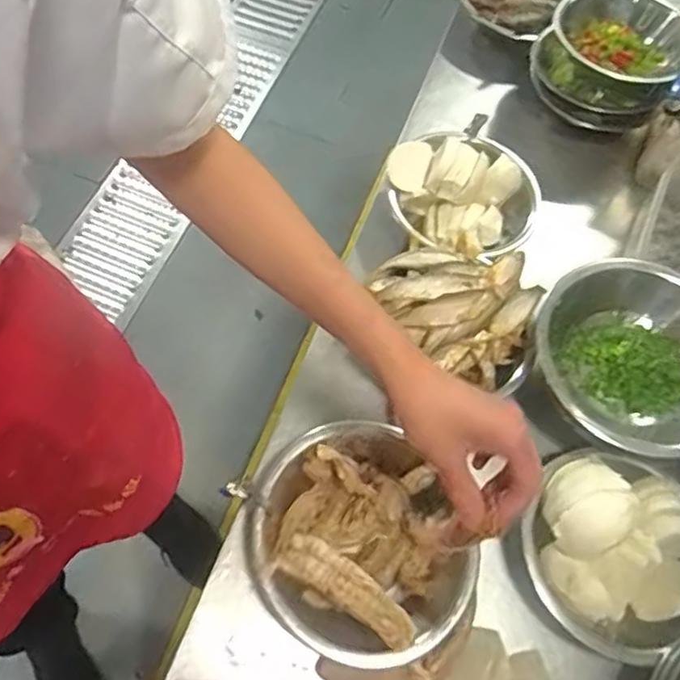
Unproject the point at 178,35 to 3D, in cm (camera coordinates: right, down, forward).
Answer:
(-8.6, -16.1, 31.4)

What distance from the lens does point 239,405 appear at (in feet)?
5.268

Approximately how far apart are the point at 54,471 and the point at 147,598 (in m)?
0.995

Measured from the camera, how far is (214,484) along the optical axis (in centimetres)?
150.7

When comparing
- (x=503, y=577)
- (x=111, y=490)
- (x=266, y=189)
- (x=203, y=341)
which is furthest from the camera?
(x=203, y=341)

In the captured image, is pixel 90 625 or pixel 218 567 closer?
pixel 218 567

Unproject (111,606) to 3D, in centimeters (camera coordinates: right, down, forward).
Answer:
(-48.9, 55.2, 138.3)

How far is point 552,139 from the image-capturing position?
985 mm

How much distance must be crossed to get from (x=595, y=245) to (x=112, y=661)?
4.007 feet

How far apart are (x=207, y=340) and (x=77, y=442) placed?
1.176 metres

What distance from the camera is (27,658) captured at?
1327mm

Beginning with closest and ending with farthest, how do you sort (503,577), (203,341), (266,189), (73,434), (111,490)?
(266,189)
(73,434)
(111,490)
(503,577)
(203,341)

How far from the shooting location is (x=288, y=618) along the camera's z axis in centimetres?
62.2

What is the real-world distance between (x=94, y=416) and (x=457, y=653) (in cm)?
40.4

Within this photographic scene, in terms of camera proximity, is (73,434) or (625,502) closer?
(73,434)

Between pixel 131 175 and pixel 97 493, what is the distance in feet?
4.814

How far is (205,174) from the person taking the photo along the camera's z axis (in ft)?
1.515

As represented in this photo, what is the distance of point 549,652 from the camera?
691mm

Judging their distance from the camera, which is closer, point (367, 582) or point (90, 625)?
point (367, 582)

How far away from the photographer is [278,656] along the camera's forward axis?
26.05 inches

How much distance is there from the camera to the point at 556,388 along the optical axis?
2.368 feet

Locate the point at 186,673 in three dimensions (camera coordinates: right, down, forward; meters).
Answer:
(-0.153, 0.319, 0.652)

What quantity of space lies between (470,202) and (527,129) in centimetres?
25.0
